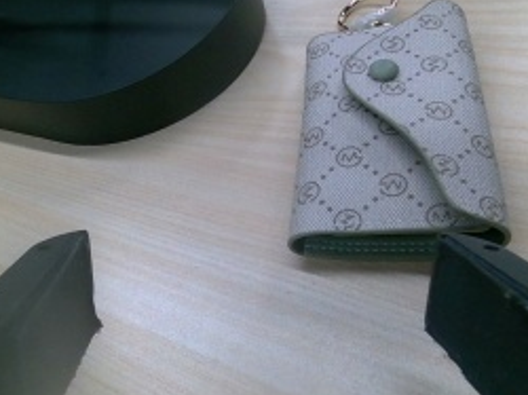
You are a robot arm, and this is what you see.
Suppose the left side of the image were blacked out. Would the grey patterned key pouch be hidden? No.
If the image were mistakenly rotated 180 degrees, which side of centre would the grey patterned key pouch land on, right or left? Left.
